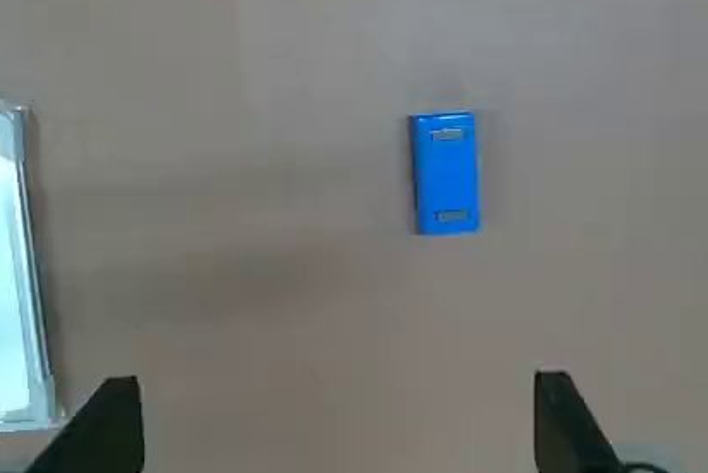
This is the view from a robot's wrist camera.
the blue eraser at [444, 140] actual length: 10.7 cm.
width (the blue eraser at [444, 140]): 5.5 cm.
